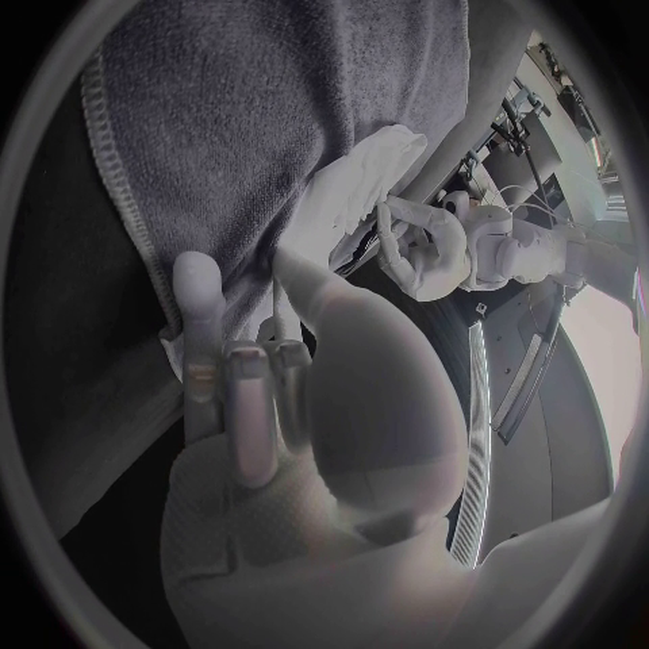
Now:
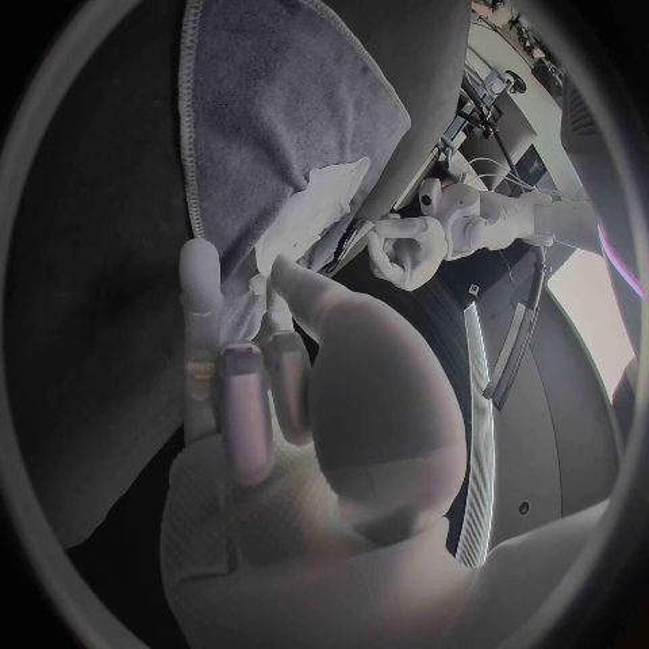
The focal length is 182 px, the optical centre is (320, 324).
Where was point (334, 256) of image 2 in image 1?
[353, 256]
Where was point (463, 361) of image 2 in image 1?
[465, 381]
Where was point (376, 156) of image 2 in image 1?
[427, 139]
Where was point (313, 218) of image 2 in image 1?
[344, 200]
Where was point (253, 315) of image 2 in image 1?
[247, 326]
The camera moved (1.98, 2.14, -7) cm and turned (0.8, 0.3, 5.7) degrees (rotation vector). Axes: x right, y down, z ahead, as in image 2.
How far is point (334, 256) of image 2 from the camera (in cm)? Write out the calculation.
Match in image 1: (353, 256)
Lens distortion: too large to triangulate
Depth ≈ 43.1 cm
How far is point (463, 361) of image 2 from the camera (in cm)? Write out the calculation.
Match in image 1: (465, 381)
Lens distortion: too large to triangulate
Depth ≈ 153.5 cm
